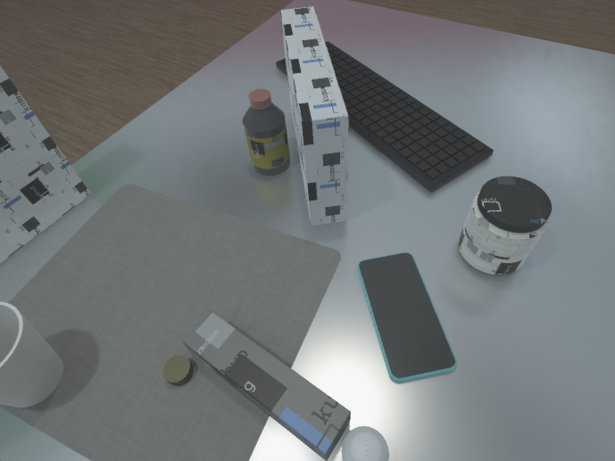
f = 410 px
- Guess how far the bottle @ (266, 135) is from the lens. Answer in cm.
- About 56.3 centimetres.
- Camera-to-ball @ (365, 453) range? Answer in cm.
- About 35.4 centimetres.
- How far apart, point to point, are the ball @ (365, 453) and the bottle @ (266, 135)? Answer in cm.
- About 40.2 centimetres.
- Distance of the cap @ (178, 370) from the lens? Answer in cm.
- About 43.8 centimetres.
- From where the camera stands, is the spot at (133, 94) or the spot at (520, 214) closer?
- The spot at (520, 214).
